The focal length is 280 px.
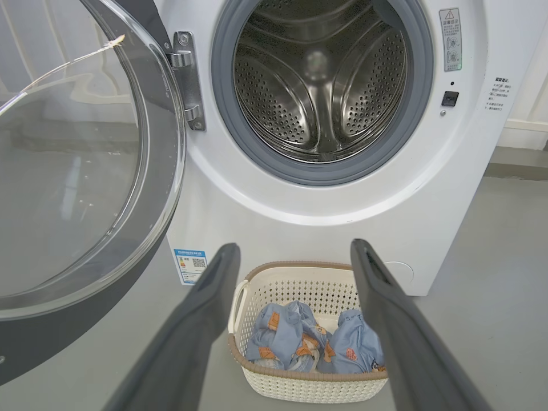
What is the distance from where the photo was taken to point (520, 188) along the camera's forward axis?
108.2 cm

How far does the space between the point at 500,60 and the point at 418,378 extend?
0.46 metres

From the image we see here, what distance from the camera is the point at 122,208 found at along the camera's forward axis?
0.33 metres

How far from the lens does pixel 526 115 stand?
1.15m

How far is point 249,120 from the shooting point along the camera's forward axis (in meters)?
0.47

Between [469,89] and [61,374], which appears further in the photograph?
[61,374]

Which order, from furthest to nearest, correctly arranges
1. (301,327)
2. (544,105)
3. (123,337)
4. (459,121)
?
1. (544,105)
2. (123,337)
3. (301,327)
4. (459,121)

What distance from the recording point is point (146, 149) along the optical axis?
13.24 inches

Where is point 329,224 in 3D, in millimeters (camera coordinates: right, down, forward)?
(106, 37, 527)

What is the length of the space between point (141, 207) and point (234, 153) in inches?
7.50

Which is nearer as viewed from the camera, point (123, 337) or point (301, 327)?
point (301, 327)

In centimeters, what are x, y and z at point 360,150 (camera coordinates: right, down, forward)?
(15.1, -9.3, 47.4)

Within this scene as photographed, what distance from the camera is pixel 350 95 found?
69.9cm

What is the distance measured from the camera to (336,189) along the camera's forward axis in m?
0.50

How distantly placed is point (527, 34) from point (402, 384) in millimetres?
474

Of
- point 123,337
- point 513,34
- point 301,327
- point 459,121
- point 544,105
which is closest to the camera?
point 513,34

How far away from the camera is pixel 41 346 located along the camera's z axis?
0.28 meters

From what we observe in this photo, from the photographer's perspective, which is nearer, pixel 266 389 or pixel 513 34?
pixel 513 34

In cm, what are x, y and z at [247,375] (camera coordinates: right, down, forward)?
(-3.8, 25.4, 42.8)

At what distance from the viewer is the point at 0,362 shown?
0.793ft

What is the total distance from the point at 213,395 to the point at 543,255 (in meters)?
0.95

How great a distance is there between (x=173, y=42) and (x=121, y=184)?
205 millimetres

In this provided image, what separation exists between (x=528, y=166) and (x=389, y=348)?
1.57m
